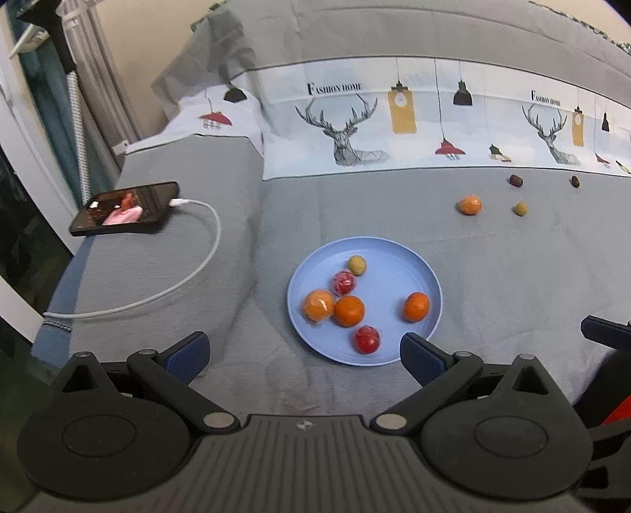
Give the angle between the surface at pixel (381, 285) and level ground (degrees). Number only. 2
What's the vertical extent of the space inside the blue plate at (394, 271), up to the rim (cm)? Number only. 2.0
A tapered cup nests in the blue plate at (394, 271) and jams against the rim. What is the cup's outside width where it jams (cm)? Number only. 18.4
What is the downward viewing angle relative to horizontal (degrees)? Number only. 48
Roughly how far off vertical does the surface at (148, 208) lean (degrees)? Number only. 85
